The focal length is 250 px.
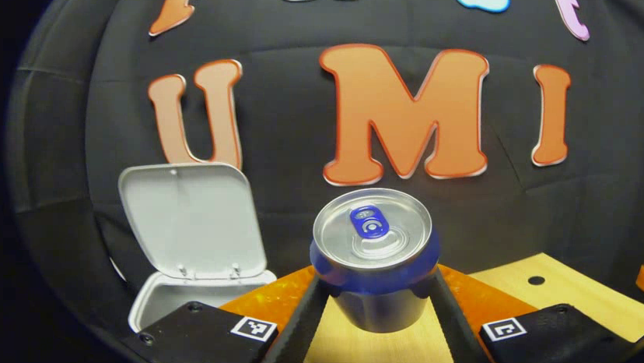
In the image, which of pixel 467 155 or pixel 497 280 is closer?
pixel 467 155

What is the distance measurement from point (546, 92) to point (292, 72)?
0.68 m

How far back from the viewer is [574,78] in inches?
15.57

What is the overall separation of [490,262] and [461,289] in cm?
71.9

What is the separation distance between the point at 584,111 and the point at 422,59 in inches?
24.20

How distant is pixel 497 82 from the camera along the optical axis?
17.49 inches

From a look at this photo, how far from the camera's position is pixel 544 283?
0.46 meters

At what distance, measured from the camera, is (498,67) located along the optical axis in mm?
431

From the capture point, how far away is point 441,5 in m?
0.41

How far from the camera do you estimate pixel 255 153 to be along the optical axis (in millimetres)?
559

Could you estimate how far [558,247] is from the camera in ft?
1.93

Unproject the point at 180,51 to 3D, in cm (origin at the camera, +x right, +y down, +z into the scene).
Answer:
(-41.4, -36.5, 51.2)

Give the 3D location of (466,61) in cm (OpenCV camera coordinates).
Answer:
(32.0, -30.8, 43.2)

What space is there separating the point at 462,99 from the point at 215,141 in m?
0.58

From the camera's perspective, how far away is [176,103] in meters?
0.55

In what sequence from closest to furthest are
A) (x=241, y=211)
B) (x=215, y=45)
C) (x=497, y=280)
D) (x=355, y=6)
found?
1. (x=241, y=211)
2. (x=355, y=6)
3. (x=215, y=45)
4. (x=497, y=280)

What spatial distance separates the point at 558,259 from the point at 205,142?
4.237 feet

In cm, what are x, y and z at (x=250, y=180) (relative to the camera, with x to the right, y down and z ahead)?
(-17.3, 0.1, 58.0)

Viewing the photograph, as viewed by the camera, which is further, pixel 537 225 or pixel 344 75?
pixel 537 225

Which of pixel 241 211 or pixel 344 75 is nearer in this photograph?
pixel 241 211

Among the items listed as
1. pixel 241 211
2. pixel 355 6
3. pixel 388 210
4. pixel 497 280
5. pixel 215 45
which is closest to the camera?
pixel 388 210

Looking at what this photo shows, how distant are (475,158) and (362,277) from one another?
0.54 m

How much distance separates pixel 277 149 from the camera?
21.70 inches
